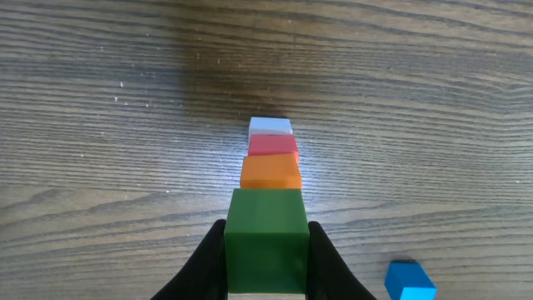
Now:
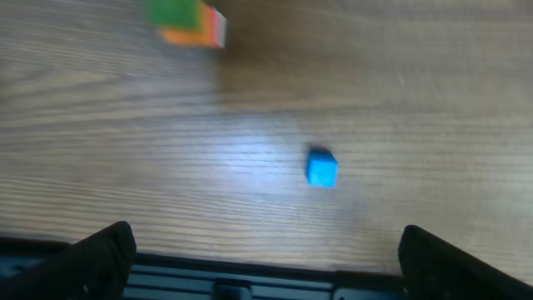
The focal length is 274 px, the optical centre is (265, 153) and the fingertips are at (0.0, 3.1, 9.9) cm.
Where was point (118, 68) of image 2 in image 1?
[147, 185]
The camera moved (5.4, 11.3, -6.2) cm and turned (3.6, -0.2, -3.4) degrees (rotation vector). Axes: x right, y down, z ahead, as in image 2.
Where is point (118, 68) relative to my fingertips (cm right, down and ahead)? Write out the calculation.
Match in image 1: (147, 185)
Lens distortion: small
With the camera's turn undone = (147, 185) rotated by (-3.6, 0.2, 3.4) degrees = (145, 195)
Shift in y = 195 − 68 = 127 px
Pixels from centre = 195 − 153 = 42 px
Depth = (focal length × move down − pixels from centre × move ahead) / shift = (274 × 11.3 − 42 × (-6.2)) / 127 = (3096.2 − (-260.4)) / 127 = 3356.6 / 127 = 26.4 cm
Right of the camera = (x − centre x) × depth / focal length = (118 − 265) × 26.4 / 274 = -14.2 cm
Down from the camera = (y − centre y) × depth / focal length = (68 − 153) × 26.4 / 274 = -8.2 cm
Offset = (right, down, depth) − fingertips = (-14.2, -8.2, 26.4) − (0.0, 3.1, 9.9) = (-14.2, -11.3, 16.5) cm
Between the fingers? no
